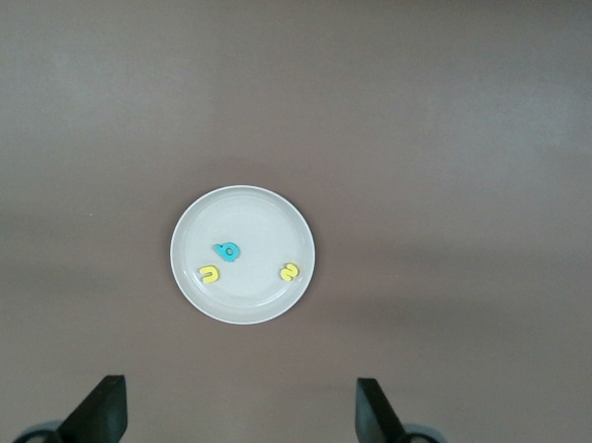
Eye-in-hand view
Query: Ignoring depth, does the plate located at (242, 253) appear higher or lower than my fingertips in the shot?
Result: The plate located at (242, 253) is higher in the shot.
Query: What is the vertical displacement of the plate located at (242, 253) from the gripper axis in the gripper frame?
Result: Nudge it 1 mm up.
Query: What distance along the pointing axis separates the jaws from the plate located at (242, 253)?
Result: 398 mm ahead.
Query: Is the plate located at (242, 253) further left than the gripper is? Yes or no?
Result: yes
